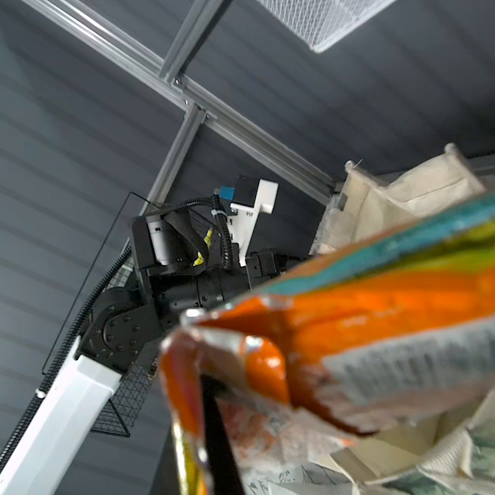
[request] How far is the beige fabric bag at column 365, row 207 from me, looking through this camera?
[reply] 37.0 centimetres
